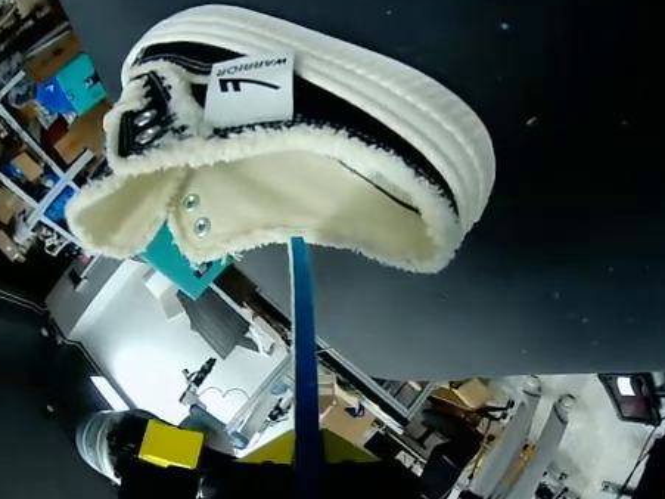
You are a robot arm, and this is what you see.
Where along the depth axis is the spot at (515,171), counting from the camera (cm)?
11.3 centimeters

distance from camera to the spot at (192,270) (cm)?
63.3 centimeters

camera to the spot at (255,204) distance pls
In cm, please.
16.4 centimeters

